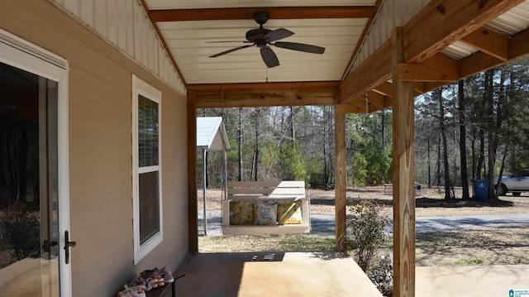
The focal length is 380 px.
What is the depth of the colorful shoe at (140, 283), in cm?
279.9
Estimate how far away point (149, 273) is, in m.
3.014
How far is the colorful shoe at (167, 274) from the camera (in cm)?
307.6
